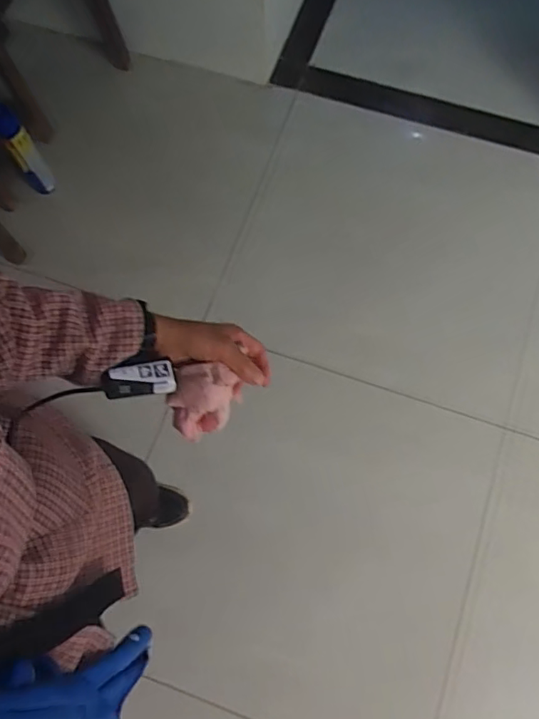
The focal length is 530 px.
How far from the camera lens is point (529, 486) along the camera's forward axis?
1.286 meters

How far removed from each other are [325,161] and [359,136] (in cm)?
12.9

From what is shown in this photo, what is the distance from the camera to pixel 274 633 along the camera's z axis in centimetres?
126.8

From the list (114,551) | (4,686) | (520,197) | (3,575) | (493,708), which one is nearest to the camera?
(3,575)

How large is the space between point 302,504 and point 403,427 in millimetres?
325

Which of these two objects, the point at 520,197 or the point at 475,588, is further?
the point at 520,197

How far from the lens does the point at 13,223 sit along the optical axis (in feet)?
5.460

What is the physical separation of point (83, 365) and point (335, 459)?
959 mm

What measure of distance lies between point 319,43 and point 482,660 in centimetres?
178.5

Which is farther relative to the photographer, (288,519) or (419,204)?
(419,204)

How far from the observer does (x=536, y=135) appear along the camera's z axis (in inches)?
61.81

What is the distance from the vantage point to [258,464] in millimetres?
1384

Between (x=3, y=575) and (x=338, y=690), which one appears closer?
(x=3, y=575)

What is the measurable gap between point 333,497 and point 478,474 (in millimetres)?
361

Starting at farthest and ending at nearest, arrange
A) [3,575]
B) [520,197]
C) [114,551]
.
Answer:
[520,197], [114,551], [3,575]

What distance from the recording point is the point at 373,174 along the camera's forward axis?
170.2cm

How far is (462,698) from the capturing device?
3.771 feet

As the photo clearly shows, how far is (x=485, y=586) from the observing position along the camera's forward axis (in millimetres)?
1242

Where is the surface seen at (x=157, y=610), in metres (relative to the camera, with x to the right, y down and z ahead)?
(-0.266, 0.599, 1.261)

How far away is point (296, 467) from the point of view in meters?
1.384

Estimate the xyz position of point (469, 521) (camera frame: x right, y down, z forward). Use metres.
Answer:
(0.485, 0.395, 1.297)

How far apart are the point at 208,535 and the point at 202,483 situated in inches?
5.15

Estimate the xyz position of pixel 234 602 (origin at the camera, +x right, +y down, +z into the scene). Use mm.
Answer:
(-86, 595, 1295)
